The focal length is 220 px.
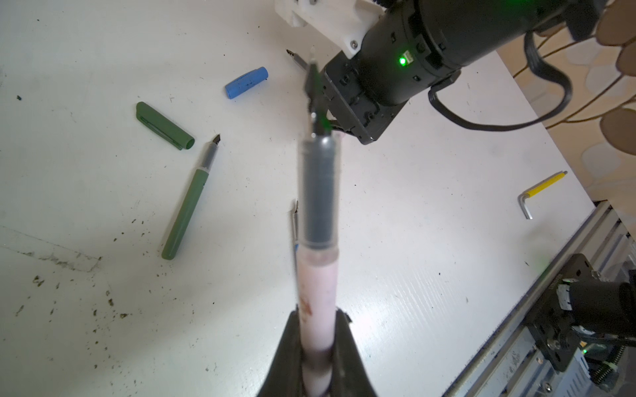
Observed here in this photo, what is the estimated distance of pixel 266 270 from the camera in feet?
0.710

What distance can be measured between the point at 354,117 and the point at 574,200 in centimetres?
55.1

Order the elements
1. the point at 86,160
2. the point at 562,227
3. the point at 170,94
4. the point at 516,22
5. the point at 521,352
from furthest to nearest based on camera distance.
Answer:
the point at 562,227
the point at 521,352
the point at 170,94
the point at 86,160
the point at 516,22

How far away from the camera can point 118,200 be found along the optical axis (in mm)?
194

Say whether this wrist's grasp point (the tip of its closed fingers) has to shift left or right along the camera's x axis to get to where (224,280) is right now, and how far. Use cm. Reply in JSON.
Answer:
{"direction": "left", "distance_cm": 8.4}

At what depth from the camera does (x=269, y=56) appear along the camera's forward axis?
0.291m

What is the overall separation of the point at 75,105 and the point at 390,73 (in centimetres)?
27.9

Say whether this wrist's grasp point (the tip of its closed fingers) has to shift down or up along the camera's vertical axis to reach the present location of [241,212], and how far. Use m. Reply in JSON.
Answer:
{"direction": "up", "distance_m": 0.037}

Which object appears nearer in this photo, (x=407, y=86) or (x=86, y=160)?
(x=407, y=86)

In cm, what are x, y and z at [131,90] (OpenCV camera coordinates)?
(-18.8, -10.1, 22.3)

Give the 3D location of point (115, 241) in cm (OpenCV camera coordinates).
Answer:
(-16.9, 3.4, 18.5)

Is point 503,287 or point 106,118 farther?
point 503,287

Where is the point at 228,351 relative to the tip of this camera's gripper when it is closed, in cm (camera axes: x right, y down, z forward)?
(-7.5, 7.2, 9.5)

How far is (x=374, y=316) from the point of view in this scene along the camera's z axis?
0.783 feet

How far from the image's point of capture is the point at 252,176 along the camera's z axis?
23.8 centimetres

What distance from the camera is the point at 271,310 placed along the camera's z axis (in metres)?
0.208

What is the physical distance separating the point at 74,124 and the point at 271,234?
0.199 m

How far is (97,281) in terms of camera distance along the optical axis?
174 millimetres

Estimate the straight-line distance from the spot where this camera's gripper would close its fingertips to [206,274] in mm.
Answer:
145

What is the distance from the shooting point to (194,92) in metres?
0.244

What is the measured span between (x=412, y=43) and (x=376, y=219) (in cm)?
18.1

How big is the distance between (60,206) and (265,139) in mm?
181

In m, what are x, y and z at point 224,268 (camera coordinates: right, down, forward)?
(-0.086, 0.061, 0.206)

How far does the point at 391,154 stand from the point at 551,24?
8.40 inches

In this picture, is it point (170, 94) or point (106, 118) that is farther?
point (170, 94)

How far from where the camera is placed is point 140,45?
0.786 feet

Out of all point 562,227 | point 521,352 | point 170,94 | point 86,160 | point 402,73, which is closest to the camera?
point 402,73
